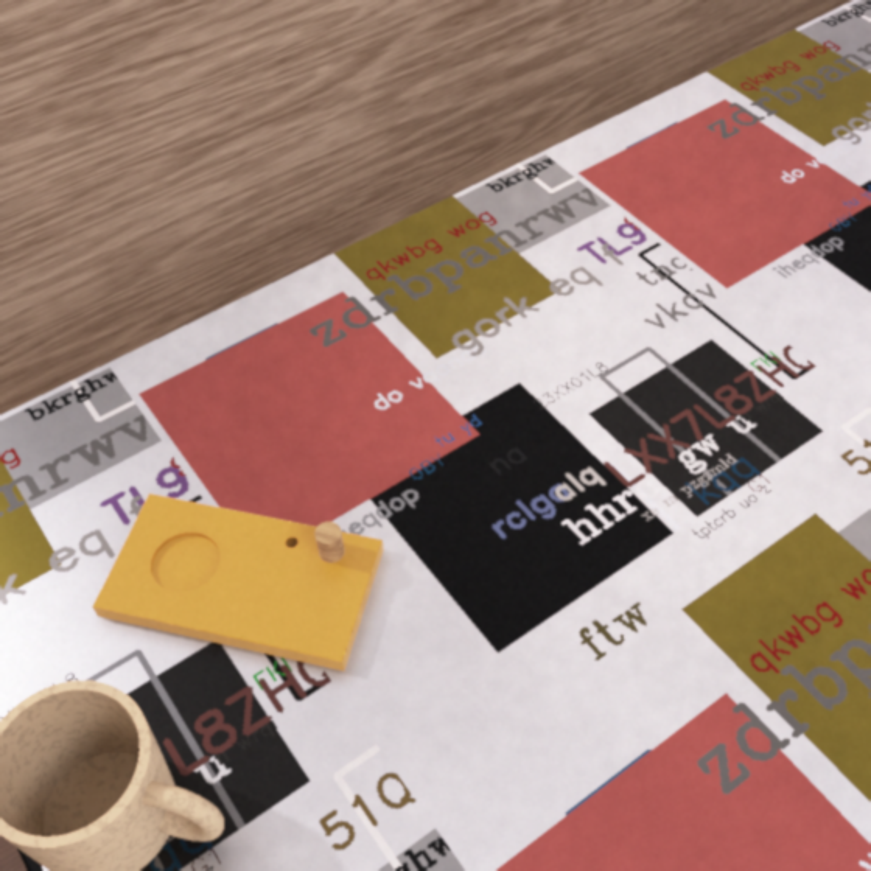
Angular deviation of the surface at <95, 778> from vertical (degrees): 90
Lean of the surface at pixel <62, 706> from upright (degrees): 2
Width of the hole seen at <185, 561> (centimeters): 4
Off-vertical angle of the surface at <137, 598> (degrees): 90
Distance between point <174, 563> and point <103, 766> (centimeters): 11
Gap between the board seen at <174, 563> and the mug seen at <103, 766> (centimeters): 6
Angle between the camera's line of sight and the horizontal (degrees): 52
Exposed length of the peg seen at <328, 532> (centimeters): 2
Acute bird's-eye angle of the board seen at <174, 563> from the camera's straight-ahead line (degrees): 74
